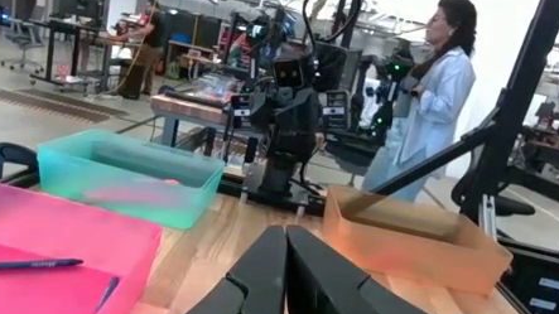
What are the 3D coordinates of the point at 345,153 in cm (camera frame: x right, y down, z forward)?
(45.2, -2.3, 290.4)

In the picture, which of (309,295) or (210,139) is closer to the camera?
(309,295)

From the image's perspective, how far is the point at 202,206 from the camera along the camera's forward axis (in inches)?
24.71

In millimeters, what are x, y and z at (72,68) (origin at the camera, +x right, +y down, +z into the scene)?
(-2565, -1093, 4935)

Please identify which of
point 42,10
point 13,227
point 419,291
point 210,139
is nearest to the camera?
point 13,227

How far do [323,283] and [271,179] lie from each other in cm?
69.5

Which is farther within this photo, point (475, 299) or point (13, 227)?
point (475, 299)

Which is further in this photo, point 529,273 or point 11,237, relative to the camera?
point 529,273

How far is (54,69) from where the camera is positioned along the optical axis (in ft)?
16.43

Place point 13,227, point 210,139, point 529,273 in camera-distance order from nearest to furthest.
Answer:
point 13,227, point 529,273, point 210,139

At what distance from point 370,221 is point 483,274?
214 mm

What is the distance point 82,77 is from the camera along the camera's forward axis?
4987 millimetres

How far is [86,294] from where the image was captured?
39.0 centimetres

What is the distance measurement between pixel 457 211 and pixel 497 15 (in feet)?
14.22

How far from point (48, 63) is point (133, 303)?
213.84 inches

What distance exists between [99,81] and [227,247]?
5.07 m

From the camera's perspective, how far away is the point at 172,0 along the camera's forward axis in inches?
180.31

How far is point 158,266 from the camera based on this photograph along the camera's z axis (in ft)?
1.55

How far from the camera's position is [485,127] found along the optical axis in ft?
2.41

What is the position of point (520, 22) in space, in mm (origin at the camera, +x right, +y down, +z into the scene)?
(2378, -1333, 4239)

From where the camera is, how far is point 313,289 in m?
0.08

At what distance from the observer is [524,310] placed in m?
0.58

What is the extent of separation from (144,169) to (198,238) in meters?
0.26
